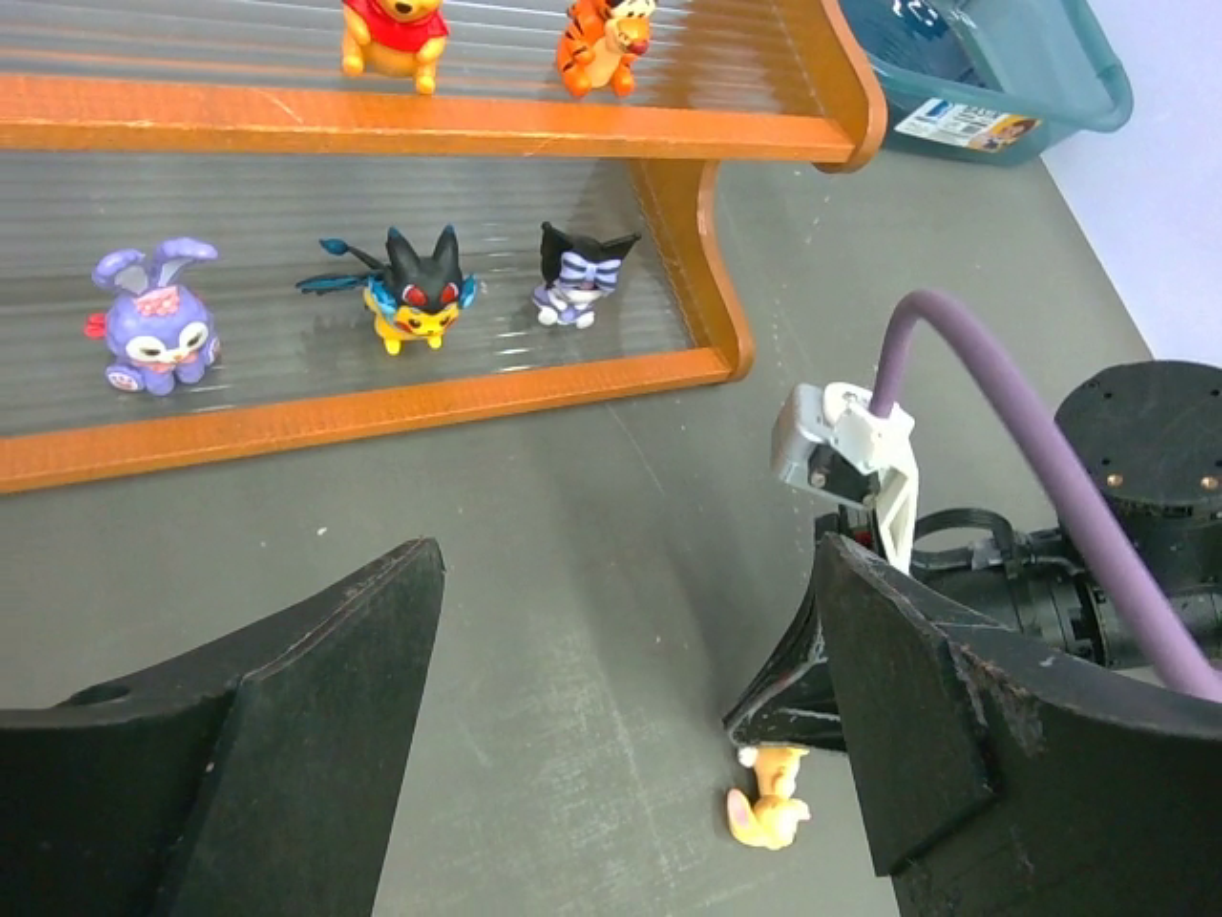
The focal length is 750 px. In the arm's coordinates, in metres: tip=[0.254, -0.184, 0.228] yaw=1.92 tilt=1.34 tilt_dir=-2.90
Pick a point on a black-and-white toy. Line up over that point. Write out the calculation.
Black-and-white toy: at (579, 274)
Going straight down, the gripper lands at: (440, 697)
Error right in the image ≈ 0.034 m
Error up in the image ≈ 0.189 m
Image right, in the arm's axes = (cos(yaw), sin(yaw)) = (cos(1.92), sin(1.92)) = (-0.342, 0.940)
Image up, in the arm's axes = (-sin(yaw), cos(yaw)) = (-0.940, -0.342)
Move = error right × image right + error up × image up = 0.034 × (-0.342, 0.940) + 0.189 × (-0.940, -0.342) = (-0.189, -0.033) m
New position = tip + move = (0.254, -0.184) + (-0.189, -0.033) = (0.065, -0.217) m
Length of the move = √((-0.189)² + (-0.033)²) = 0.192 m
Lined up before moving (within 0.02 m)? 0.192 ≥ 0.02, so no
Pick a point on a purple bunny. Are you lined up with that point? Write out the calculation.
Purple bunny: at (153, 319)
Going straight down, the gripper lands at: (440, 697)
Error right in the image ≈ -0.130 m
Error up in the image ≈ 0.116 m
Image right, in the arm's axes = (cos(yaw), sin(yaw)) = (cos(1.92), sin(1.92)) = (-0.342, 0.940)
Image up, in the arm's axes = (-sin(yaw), cos(yaw)) = (-0.940, -0.342)
Move = error right × image right + error up × image up = -0.130 × (-0.342, 0.940) + 0.116 × (-0.940, -0.342) = (-0.065, -0.162) m
New position = tip + move = (0.254, -0.184) + (-0.065, -0.162) = (0.189, -0.346) m
Length of the move = √((-0.065)² + (-0.162)²) = 0.175 m
Lined up (within 0.02 m)? 0.175 ≥ 0.02, so no
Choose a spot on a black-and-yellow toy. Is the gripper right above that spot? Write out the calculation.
Black-and-yellow toy: at (413, 289)
Going straight down, the gripper lands at: (440, 697)
Error right in the image ≈ -0.041 m
Error up in the image ≈ 0.153 m
Image right, in the arm's axes = (cos(yaw), sin(yaw)) = (cos(1.92), sin(1.92)) = (-0.342, 0.940)
Image up, in the arm's axes = (-sin(yaw), cos(yaw)) = (-0.940, -0.342)
Move = error right × image right + error up × image up = -0.041 × (-0.342, 0.940) + 0.153 × (-0.940, -0.342) = (-0.130, -0.091) m
New position = tip + move = (0.254, -0.184) + (-0.130, -0.091) = (0.124, -0.275) m
Length of the move = √((-0.130)² + (-0.091)²) = 0.159 m
Lined up (within 0.02 m)? 0.159 ≥ 0.02, so no
